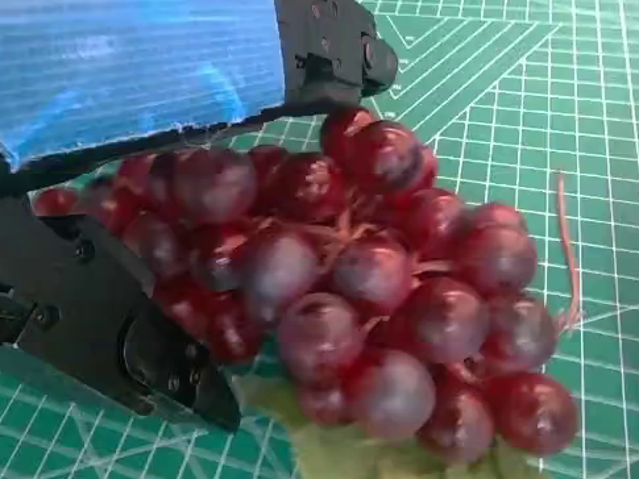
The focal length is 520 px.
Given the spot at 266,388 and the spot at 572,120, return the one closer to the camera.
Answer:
the spot at 266,388
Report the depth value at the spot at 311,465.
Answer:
14 centimetres
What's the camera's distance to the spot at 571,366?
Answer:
15 centimetres
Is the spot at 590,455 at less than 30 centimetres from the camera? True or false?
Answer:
true
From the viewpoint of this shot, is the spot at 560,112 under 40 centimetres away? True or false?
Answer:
true
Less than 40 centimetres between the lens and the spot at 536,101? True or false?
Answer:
true
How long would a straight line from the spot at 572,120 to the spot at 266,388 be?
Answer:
16 centimetres
